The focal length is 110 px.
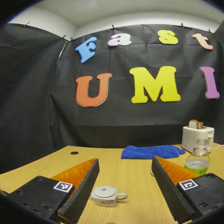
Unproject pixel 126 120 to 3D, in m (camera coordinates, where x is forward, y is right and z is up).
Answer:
(0.702, 0.095, -0.063)

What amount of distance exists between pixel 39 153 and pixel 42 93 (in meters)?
0.57

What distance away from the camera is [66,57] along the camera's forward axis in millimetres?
908

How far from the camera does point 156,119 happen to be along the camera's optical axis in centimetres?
64.5

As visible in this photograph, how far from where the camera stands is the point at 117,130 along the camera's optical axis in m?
0.71

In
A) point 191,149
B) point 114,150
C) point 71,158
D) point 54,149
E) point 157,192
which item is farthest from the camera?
point 54,149

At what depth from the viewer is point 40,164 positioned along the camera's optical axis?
38.8cm

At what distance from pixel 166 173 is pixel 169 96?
2.164 feet

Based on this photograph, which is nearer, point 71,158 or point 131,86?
point 71,158

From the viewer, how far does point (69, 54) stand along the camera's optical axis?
90.8cm

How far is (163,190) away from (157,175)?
3.0 centimetres

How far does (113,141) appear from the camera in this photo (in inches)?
28.38

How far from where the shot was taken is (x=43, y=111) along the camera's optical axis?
2.587 feet

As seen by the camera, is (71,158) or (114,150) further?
(114,150)

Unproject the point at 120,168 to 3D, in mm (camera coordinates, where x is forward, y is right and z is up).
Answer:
(408, 32, -279)

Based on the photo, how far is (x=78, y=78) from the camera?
0.86 meters

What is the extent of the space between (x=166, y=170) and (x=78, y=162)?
1.616 feet
